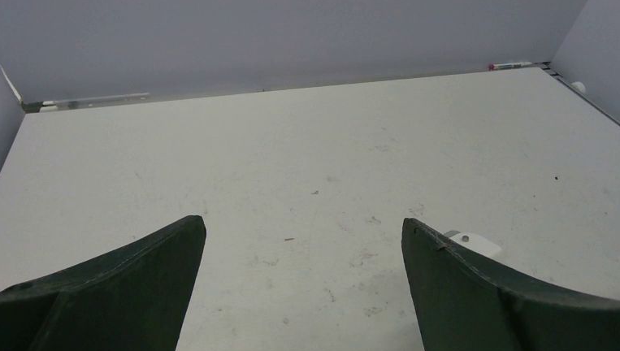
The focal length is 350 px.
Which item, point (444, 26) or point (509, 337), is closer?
point (509, 337)

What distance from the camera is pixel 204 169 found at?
554mm

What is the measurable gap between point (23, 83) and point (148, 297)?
2.397ft

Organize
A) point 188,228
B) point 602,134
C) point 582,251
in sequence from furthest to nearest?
point 602,134, point 582,251, point 188,228

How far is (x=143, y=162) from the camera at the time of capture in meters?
0.56

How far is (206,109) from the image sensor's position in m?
0.66

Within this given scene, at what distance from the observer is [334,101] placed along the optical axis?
2.300ft

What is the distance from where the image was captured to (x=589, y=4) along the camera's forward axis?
0.80m

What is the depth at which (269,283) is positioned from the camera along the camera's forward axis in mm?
425

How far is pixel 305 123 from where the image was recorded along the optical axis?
651 mm

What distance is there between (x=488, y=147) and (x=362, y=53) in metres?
0.33

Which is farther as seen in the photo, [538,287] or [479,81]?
[479,81]

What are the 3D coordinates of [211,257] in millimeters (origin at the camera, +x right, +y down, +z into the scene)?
(-125, 104, 445)

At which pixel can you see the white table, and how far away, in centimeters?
[322, 146], 60.7 centimeters

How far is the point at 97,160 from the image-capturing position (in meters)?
0.55

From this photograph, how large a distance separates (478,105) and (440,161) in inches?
8.50

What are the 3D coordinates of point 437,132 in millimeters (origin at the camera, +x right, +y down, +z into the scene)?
(237, -79, 652)

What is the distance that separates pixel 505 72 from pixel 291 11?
1.750 feet
